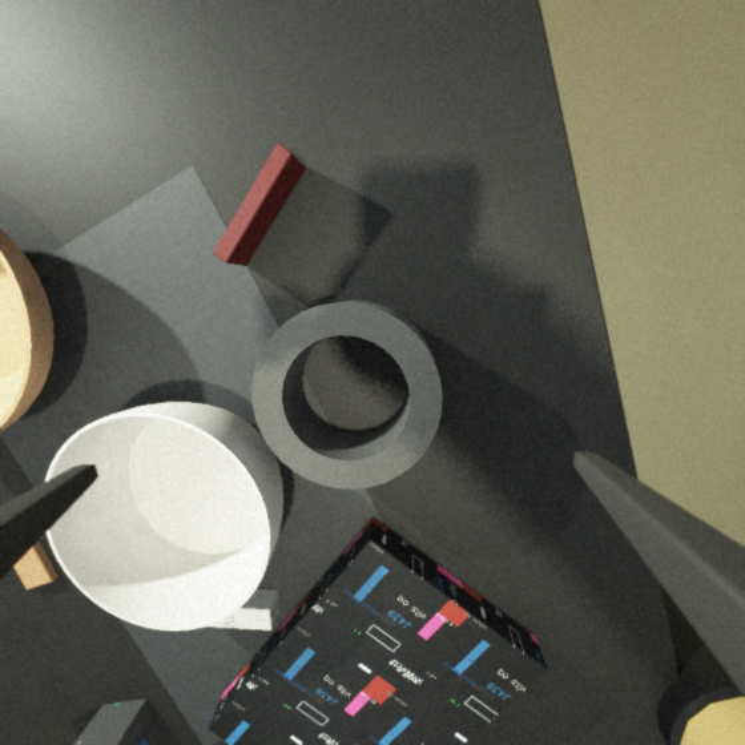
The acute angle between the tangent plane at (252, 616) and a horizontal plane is 2 deg.
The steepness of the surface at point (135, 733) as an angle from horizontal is 90 deg.
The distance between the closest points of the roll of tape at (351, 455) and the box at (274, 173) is 0.052 m.
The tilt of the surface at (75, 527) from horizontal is 85 deg.
